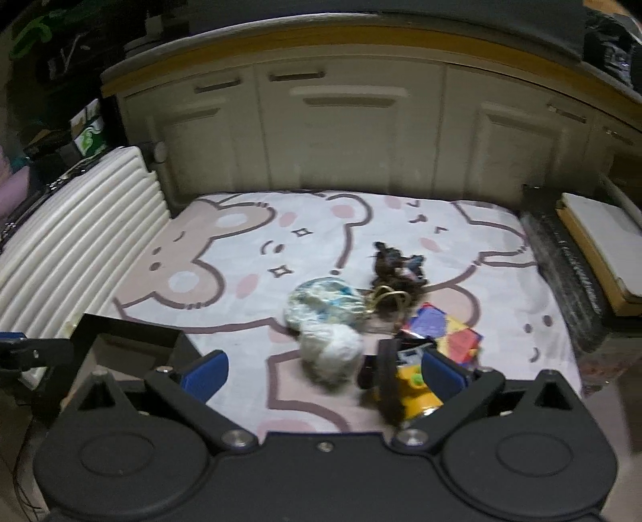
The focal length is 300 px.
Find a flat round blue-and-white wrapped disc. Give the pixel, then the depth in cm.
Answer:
(323, 301), 35.1 cm

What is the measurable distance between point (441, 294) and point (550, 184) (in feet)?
1.35

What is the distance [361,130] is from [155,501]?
590 millimetres

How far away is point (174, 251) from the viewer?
19.96 inches

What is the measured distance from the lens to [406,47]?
0.38 metres

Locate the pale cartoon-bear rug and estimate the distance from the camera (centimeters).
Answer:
(241,249), 48.9 centimeters

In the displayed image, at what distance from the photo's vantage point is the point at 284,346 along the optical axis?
0.35m

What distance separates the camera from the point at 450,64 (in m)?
0.39

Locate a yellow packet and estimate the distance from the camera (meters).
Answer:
(415, 392), 0.252 meters

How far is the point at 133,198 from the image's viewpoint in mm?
478

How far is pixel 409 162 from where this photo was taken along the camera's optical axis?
21.60 inches

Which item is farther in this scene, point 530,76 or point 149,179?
point 149,179

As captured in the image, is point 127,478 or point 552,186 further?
point 552,186

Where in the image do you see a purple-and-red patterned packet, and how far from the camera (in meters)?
(441,329), 0.334 meters

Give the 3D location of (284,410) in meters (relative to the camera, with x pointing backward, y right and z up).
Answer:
(-0.290, -0.045, -0.139)

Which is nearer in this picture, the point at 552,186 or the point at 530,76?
the point at 530,76

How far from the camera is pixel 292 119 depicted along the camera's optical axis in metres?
0.52

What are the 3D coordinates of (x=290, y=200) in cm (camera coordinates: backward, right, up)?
(-58.8, -7.5, 15.7)

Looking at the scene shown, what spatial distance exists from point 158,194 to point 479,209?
67.4 centimetres

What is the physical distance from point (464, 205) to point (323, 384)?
45.4 centimetres

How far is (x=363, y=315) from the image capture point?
34.7cm
